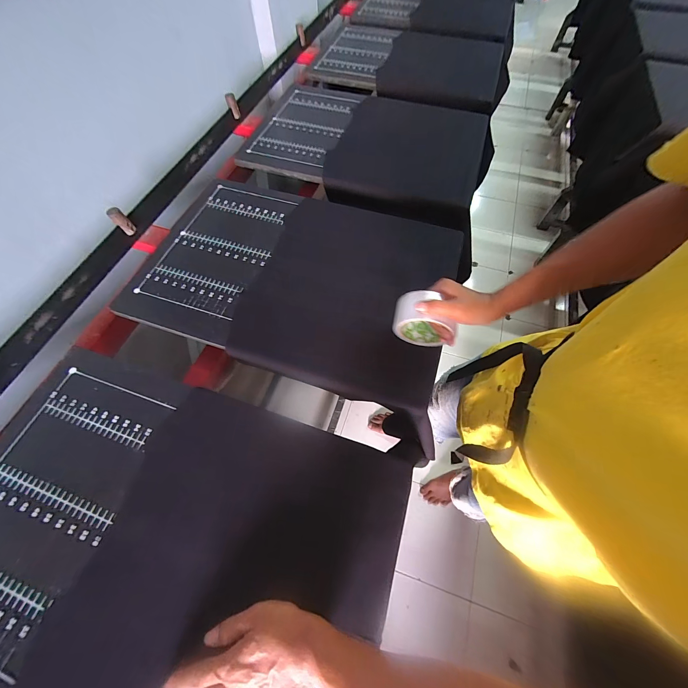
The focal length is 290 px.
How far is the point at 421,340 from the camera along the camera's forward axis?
1.611ft

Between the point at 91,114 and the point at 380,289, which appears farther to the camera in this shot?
the point at 91,114

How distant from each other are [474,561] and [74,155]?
6.648 ft

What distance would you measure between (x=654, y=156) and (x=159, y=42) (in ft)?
4.037

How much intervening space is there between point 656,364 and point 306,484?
1.236ft

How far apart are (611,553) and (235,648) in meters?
0.363

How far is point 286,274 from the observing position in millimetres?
568

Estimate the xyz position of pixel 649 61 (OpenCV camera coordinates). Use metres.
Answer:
(0.938, -0.867, 0.886)

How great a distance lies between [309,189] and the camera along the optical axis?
736mm

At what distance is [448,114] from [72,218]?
1412 millimetres

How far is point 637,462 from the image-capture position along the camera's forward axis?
21.1 cm

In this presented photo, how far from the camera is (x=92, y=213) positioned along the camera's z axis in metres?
1.176

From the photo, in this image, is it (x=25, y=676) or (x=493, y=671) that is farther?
(x=493, y=671)

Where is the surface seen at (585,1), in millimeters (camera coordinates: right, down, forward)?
(1241, -1765, 1486)

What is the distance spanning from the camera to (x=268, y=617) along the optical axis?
312 mm

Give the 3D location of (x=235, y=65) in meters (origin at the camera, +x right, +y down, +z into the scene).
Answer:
(-0.354, -0.908, 0.941)

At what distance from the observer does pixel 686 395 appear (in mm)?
180

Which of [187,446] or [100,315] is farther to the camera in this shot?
[100,315]

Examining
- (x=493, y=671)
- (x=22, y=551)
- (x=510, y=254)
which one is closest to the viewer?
(x=22, y=551)

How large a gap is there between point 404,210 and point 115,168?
1194 mm

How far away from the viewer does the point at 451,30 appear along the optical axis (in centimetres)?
101.6

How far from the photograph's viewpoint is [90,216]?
3.863 ft

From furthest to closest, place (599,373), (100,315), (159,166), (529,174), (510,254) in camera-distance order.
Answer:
1. (529,174)
2. (510,254)
3. (159,166)
4. (100,315)
5. (599,373)
